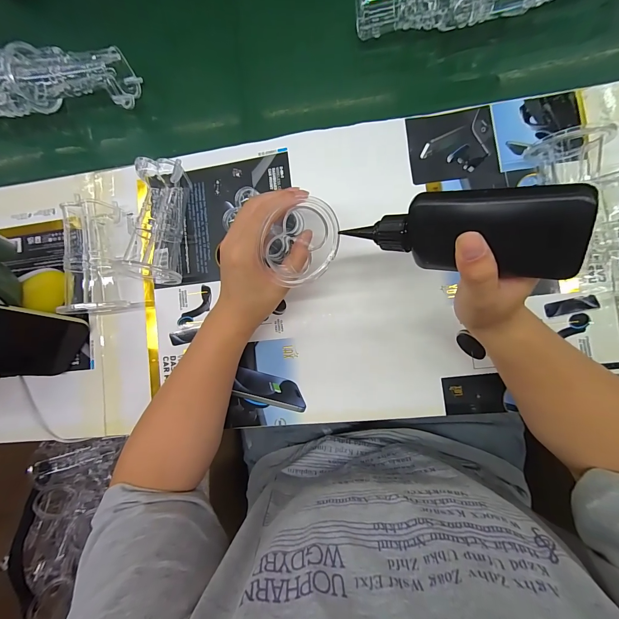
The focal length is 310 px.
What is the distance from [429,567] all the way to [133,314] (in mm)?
380

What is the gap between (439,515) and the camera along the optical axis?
0.862 ft

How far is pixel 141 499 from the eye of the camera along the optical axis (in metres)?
0.29

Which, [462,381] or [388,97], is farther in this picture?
[388,97]

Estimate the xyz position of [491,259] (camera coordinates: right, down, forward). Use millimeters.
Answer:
(107, -30, 185)

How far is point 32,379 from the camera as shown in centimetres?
36.9

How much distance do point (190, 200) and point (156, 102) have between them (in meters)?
0.16

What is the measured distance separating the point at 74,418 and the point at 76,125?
410 mm

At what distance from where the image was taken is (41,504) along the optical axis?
53.8 centimetres

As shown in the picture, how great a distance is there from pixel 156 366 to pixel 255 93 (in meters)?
0.39

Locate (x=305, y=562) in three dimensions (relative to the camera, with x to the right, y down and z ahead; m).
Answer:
(-0.003, 0.190, 0.237)

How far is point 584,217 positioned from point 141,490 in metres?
0.40

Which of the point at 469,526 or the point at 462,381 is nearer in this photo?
the point at 469,526

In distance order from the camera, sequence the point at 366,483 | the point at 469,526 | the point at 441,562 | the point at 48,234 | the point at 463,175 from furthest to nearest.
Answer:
the point at 48,234 > the point at 463,175 > the point at 366,483 > the point at 469,526 > the point at 441,562

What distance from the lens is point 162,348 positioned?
370 millimetres

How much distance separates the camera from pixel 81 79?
1.204ft

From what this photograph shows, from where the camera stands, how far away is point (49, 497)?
562 millimetres

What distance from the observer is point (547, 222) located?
0.17 m

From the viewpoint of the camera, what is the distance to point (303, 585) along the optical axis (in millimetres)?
224

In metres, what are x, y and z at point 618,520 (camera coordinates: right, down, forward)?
(0.231, 0.158, 0.245)

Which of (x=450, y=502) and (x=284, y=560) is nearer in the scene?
(x=284, y=560)

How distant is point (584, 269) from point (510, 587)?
30.5 centimetres

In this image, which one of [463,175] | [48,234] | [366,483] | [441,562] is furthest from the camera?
[48,234]
